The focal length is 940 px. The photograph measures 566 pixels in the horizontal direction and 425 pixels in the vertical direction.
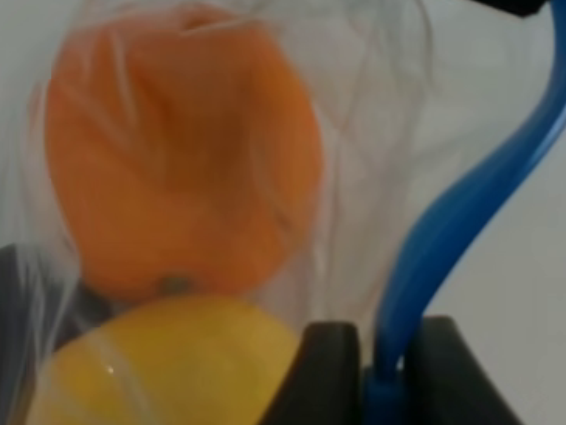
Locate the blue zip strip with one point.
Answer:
(496, 171)

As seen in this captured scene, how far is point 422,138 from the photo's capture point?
0.801ft

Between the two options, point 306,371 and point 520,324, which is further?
point 520,324

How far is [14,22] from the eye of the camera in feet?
1.019

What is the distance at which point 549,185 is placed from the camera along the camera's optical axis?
0.749 feet

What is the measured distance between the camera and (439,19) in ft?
0.823

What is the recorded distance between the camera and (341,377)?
0.342 feet

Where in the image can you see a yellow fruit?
[149,424]

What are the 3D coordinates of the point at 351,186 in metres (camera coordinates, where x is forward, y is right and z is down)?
(0.244, 0.018, -0.007)

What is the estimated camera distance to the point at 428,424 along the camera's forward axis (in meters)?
0.100

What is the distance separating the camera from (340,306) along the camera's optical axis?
0.236m

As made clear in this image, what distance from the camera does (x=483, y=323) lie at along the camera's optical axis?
227mm

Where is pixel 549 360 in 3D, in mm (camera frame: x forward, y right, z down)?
(218, 62, 34)

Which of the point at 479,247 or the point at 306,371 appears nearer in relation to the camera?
the point at 306,371

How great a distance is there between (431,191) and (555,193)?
31 millimetres

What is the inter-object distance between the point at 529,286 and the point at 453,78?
2.35 inches

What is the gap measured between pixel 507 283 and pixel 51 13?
170mm

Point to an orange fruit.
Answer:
(180, 155)
